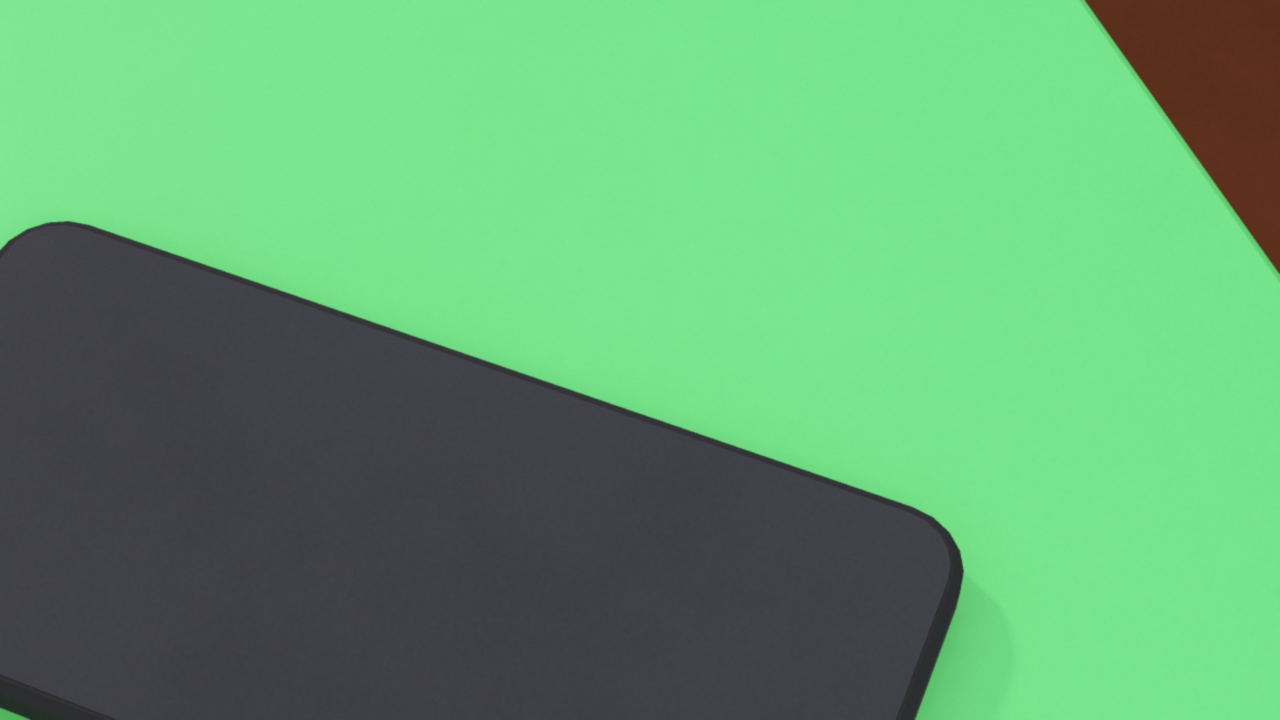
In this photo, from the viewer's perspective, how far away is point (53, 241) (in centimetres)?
36.1

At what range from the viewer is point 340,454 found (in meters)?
0.341

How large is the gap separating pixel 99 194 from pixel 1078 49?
0.515 ft

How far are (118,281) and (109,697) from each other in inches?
2.64

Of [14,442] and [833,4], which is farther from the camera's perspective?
[833,4]

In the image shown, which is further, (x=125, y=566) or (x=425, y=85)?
(x=425, y=85)

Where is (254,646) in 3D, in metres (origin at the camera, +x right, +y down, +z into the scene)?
(-0.051, 0.038, 0.324)

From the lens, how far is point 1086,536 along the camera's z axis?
0.344 meters

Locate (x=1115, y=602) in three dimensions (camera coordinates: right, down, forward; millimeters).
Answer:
(66, 34, 338)

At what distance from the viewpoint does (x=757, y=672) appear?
323 millimetres

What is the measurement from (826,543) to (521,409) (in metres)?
0.047

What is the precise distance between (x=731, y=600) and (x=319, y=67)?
119 mm

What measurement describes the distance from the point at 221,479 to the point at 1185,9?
1.249 metres

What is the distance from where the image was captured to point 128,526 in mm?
334

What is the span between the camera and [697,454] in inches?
13.43

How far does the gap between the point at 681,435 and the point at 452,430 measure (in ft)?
0.106

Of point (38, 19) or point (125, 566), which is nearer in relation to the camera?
point (125, 566)

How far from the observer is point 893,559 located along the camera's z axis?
332mm

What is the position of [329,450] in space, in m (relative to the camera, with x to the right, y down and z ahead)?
(-0.043, 0.013, 0.341)

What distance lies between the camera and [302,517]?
33.5cm

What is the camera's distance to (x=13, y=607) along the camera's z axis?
1.074 feet
